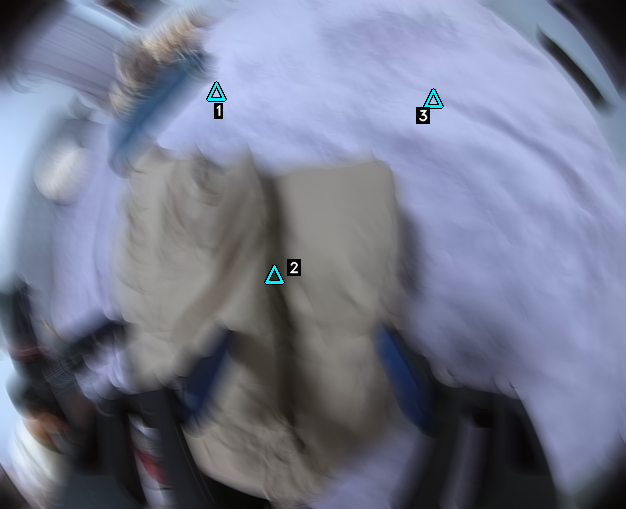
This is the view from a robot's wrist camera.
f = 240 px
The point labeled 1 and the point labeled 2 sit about forty-six centimetres from each other.
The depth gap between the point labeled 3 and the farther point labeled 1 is seventeen centimetres.
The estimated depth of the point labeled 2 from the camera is sixteen centimetres.
